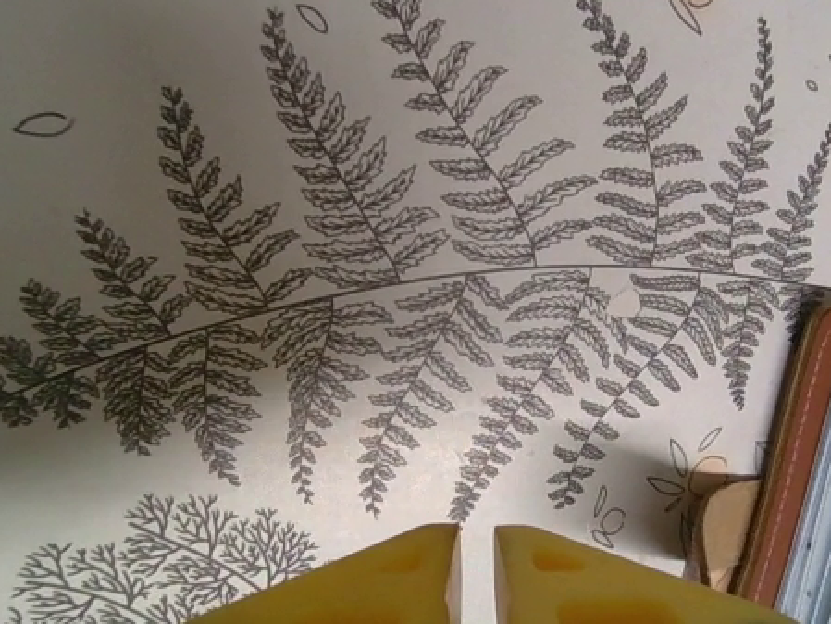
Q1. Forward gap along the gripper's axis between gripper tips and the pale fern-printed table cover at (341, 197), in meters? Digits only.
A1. 0.038

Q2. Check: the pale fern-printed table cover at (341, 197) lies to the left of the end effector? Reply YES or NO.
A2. YES

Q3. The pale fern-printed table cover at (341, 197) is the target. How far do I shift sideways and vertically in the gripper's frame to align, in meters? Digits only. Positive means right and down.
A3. [-0.022, -0.036]

